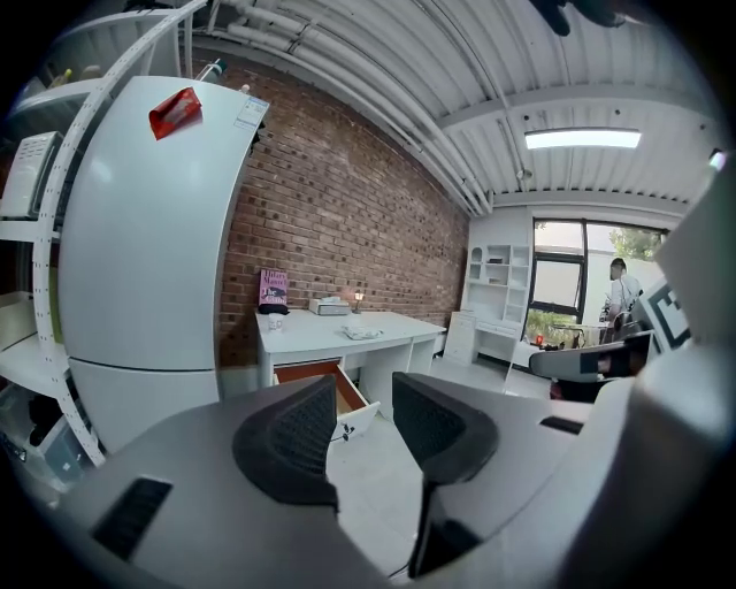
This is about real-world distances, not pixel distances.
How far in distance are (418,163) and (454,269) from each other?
5.569 feet

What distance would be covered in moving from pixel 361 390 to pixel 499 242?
3.126 metres

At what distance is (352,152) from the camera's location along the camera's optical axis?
3.944 ft

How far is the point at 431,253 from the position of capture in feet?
7.004

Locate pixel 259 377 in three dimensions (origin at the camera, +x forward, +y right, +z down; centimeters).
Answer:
(90.1, -65.6, 52.2)

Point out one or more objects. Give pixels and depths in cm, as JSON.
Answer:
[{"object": "drawer", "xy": [345, 389], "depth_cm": 68.7}]

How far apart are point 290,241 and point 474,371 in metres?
2.751

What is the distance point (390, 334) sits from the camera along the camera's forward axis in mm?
898

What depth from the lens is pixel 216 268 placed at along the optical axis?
0.377 m

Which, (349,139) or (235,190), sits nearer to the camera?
(235,190)

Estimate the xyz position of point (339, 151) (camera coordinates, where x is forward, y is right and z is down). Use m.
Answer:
(1.133, -0.211, -1.108)

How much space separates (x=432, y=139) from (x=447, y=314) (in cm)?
244.5

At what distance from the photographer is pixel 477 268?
2.684 meters

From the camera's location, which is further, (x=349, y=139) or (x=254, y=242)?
(x=349, y=139)

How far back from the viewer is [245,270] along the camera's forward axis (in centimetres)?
88.5

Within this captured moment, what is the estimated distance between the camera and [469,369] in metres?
2.186

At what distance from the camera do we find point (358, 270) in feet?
4.652

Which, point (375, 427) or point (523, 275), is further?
point (523, 275)
